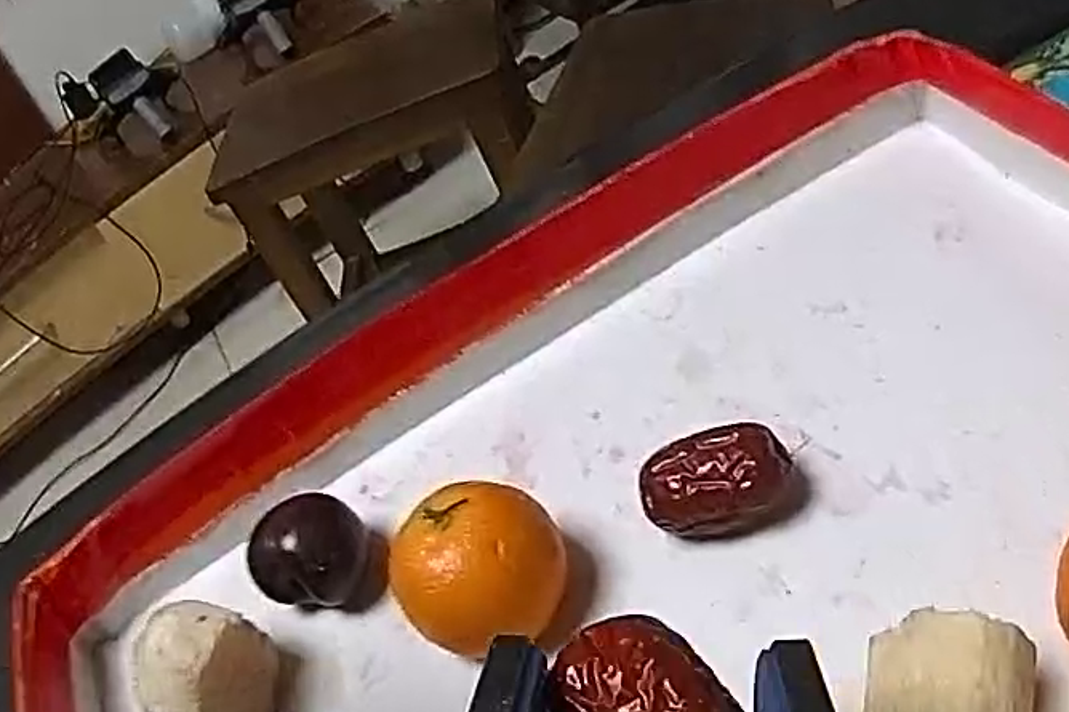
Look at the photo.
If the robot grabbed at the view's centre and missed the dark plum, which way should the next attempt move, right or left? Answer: left
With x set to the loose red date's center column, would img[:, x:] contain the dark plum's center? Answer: no
